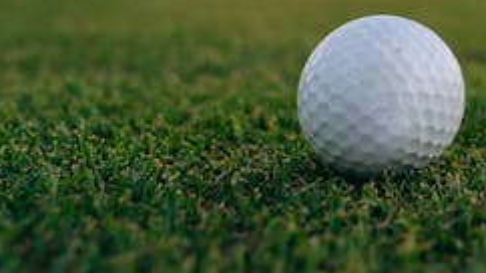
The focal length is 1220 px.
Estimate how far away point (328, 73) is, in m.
0.313
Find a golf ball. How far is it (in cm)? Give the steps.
Pixel: (380, 97)
Edges: (302, 127), (458, 65)
Size in pixels = √((458 − 302)² + (127 − 65)²) = 168 px
Actual size ≈ 4.3 cm
Distance from the camera = focal length × actual size / size in pixels = 1220 × 4.3 / 168 = 31.2 cm
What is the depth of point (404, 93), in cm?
30.8
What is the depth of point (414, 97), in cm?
30.8
